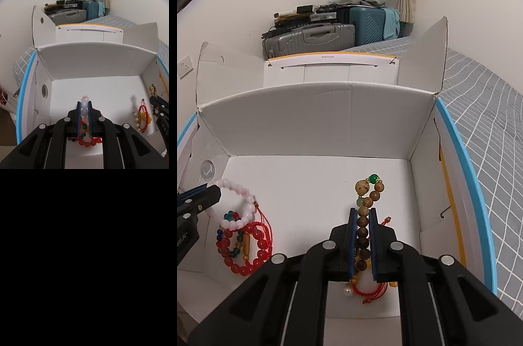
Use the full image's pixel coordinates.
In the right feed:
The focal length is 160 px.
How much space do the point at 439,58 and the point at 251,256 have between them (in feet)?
1.109

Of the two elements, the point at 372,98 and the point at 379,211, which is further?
the point at 379,211

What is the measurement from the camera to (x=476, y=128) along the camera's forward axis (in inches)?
12.84

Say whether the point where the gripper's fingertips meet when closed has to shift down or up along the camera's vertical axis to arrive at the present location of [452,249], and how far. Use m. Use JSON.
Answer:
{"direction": "down", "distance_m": 0.029}

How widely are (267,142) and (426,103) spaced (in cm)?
22.0

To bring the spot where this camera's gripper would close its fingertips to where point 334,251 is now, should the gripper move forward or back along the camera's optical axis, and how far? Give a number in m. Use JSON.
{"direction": "back", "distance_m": 0.057}

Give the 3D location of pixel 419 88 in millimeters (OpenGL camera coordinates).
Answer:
(99, 124, -201)

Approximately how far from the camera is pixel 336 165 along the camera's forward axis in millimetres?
238

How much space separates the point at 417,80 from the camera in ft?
0.683

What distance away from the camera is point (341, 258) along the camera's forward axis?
6.9cm

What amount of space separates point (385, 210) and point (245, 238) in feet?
0.629

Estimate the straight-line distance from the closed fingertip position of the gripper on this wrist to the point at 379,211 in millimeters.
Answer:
77

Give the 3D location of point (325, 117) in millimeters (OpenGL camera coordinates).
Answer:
(-29, 65, -185)

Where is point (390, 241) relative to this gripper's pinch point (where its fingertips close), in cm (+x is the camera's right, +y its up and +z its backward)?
(0.8, 0.1, 5.0)

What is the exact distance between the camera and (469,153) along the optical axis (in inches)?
10.50

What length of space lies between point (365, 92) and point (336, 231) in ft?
0.443

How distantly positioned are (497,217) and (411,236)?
0.564 ft

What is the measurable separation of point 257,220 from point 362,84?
0.211 metres

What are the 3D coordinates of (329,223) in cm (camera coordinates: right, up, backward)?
(-2.6, -6.1, -19.4)

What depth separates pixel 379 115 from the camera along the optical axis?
17.8 centimetres

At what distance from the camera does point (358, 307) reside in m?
0.139

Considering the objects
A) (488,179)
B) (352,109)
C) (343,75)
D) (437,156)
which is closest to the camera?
(437,156)

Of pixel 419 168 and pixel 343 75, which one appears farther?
pixel 343 75

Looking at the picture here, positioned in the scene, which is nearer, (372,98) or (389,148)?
(372,98)

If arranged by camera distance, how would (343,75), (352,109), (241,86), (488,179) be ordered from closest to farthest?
(352,109), (488,179), (241,86), (343,75)

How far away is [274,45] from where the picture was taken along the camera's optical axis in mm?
489

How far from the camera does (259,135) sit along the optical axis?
0.211 metres
